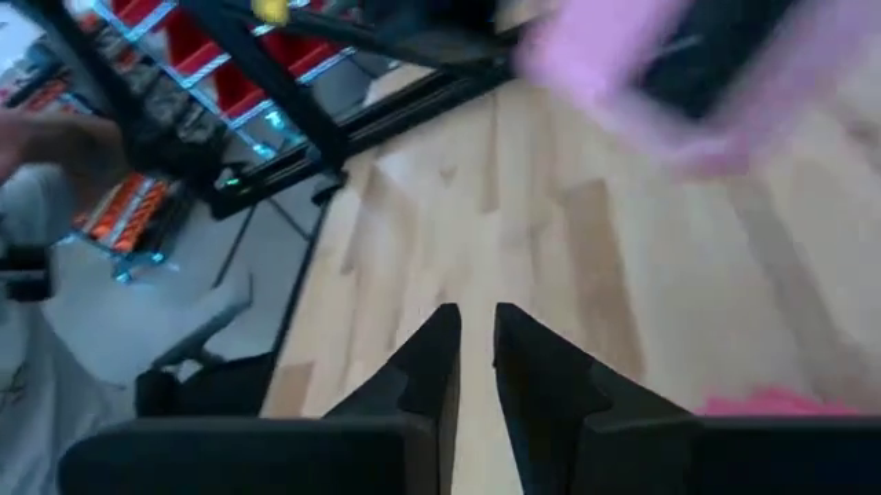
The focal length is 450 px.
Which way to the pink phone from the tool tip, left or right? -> right
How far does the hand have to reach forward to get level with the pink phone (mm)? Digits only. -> 14
